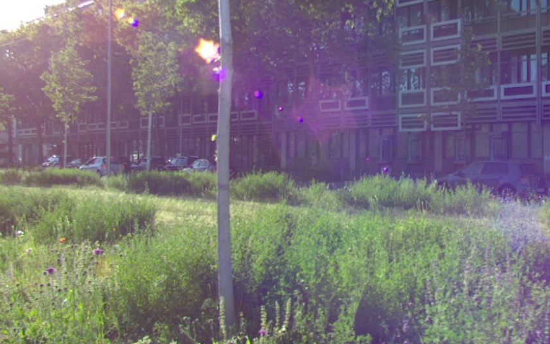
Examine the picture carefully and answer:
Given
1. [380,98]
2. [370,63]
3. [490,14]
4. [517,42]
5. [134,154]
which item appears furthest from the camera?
[134,154]

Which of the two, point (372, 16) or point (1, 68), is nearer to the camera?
point (372, 16)

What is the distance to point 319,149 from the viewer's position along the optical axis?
4944 cm

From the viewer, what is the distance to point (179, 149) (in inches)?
2680

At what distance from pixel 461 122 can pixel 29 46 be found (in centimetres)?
4687

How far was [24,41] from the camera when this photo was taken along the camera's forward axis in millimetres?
67455

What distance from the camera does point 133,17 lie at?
46.3 meters

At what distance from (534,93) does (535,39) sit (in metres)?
2.95

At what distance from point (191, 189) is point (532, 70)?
24.3 m

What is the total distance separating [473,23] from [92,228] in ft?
112

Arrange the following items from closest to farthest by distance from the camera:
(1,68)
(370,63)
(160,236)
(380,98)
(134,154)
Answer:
(160,236), (370,63), (380,98), (1,68), (134,154)

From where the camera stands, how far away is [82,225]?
9430mm

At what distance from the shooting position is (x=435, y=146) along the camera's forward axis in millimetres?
40853

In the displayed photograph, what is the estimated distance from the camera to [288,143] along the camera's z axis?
51861 millimetres

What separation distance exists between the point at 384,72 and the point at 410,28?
4609 millimetres

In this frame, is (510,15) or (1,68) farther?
(1,68)

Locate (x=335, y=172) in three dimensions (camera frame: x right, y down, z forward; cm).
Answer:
(391, 1, 4050)

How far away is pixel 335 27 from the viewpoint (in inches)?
1664

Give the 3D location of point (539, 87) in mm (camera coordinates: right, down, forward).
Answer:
(14604, -4528, 34180)

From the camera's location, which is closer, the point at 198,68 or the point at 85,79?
the point at 85,79

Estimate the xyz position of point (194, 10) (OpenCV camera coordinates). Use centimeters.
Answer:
(-432, -860, 3540)

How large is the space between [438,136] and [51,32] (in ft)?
132

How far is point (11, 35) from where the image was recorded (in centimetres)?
7105
